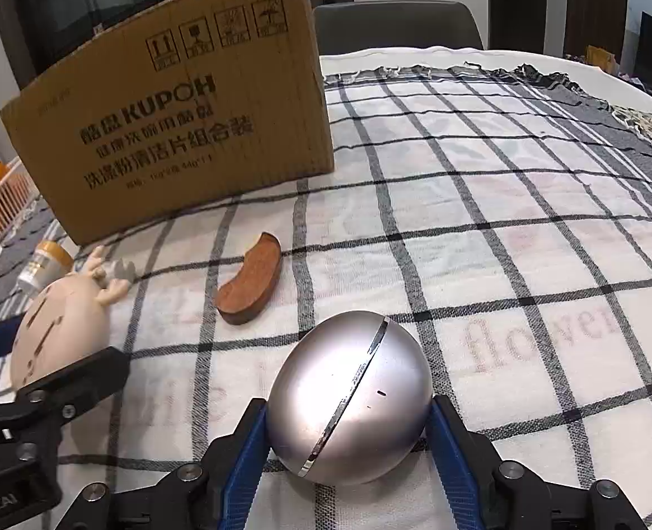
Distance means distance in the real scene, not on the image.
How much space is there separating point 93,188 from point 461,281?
257 mm

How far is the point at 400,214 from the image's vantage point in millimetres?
202

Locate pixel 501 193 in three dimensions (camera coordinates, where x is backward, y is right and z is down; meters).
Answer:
(-0.205, 0.114, -0.051)

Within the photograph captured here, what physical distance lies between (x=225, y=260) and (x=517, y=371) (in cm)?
16.5

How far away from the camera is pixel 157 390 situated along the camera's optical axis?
0.474ft

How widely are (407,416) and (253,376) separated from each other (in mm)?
75

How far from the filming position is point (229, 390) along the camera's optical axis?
13.9 centimetres

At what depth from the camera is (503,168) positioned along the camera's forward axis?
0.226 m

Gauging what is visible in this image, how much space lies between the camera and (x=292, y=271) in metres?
0.183

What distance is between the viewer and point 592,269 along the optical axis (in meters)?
0.152

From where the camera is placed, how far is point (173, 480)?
6.5 centimetres

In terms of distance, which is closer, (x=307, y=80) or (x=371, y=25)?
(x=307, y=80)

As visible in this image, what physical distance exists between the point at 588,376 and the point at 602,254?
0.290ft

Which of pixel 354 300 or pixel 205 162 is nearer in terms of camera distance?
pixel 354 300

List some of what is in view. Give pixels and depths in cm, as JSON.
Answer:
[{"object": "checked tablecloth", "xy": [538, 266], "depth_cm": 16.0}, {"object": "silver egg-shaped case", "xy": [348, 394], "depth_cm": 9.4}]

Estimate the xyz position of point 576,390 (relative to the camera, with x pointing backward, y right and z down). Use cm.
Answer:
(-11.0, 10.6, 4.9)

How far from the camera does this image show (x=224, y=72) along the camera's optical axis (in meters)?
0.177
